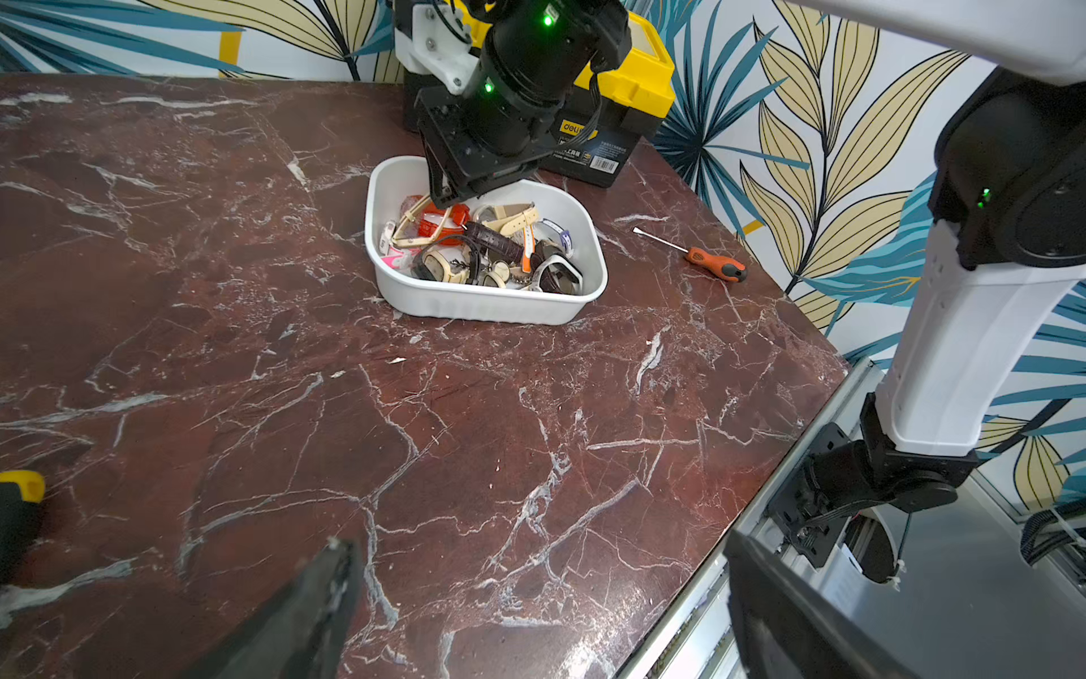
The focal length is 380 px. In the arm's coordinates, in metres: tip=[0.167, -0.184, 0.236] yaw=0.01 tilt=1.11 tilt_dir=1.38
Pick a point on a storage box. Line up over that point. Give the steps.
Storage box: at (470, 303)
Spot straight below the gripper: (420, 596)
Error right in the image ≈ 0.003 m
Error up in the image ≈ 0.224 m
Image right, in the arm's axes = (cos(yaw), sin(yaw)) = (cos(0.01), sin(0.01)) = (1.000, 0.010)
Image up, in the arm's axes = (-sin(yaw), cos(yaw)) = (-0.010, 1.000)
Move = error right × image right + error up × image up = 0.003 × (1.000, 0.010) + 0.224 × (-0.010, 1.000) = (0.001, 0.224) m
Goal = tip + move = (0.167, -0.184) + (0.001, 0.224) = (0.168, 0.040) m
Length of the move = √(0.001² + 0.224²) = 0.224 m
Lined up before the move (within 0.02 m)? 0.224 ≥ 0.02, so no
